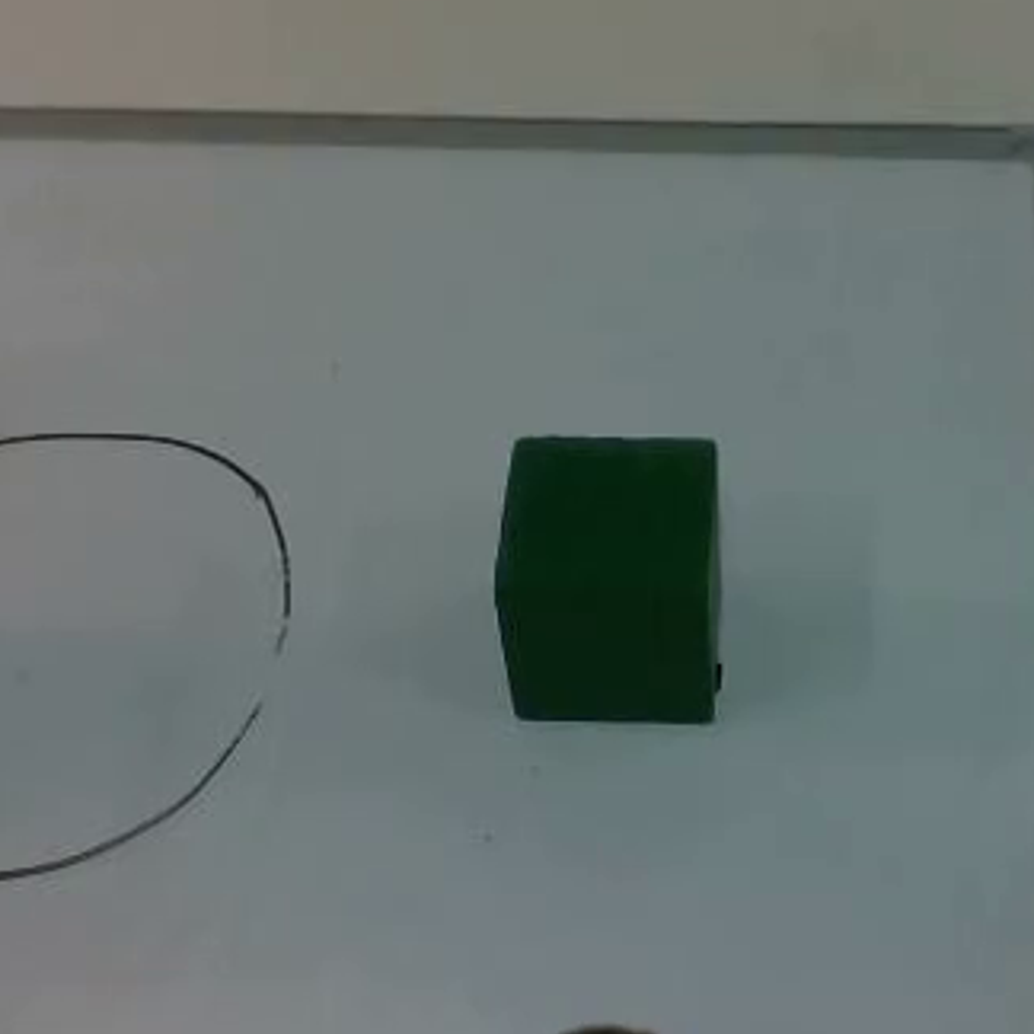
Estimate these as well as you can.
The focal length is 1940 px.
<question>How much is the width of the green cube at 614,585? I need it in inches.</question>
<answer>2.0 inches</answer>
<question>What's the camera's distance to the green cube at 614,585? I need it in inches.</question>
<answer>16.8 inches</answer>
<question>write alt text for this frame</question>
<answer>A dark green block on a pale surface, with part of a hand-drawn black loop at the left edge.</answer>
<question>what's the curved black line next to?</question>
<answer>It's to the left of the green block, on the same pale surface.</answer>
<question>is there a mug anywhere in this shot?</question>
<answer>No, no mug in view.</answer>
